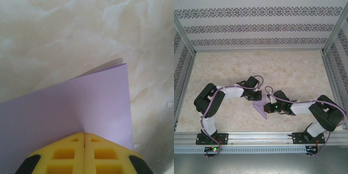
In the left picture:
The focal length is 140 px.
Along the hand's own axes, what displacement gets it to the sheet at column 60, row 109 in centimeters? Move 1.4cm to the left, 2.5cm up and 0.1cm back.
